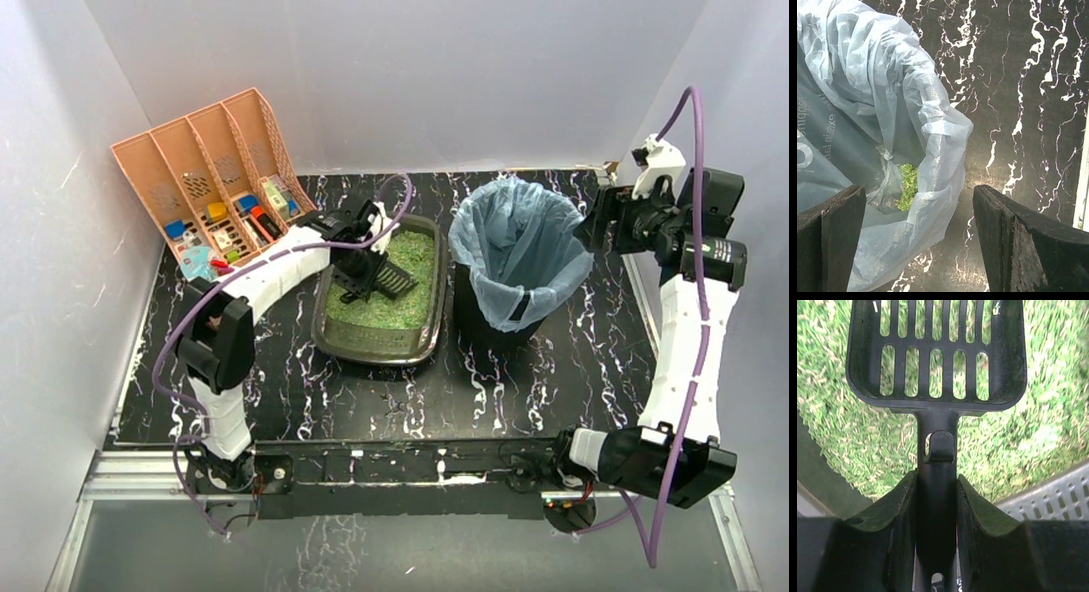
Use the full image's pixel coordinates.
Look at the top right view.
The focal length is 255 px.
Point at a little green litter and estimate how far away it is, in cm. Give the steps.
Pixel: (907, 187)
Opposite edges: (905, 210), (910, 164)
Span in pixels = √((910 − 905)² + (210 − 164)²) = 46 px
Real span ≈ 7.8 cm
Depth = focal length × real span / span in pixels = 255 × 7.8 / 46 = 43.2 cm
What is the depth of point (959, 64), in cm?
48.1
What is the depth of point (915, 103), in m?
0.220
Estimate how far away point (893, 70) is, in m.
0.213
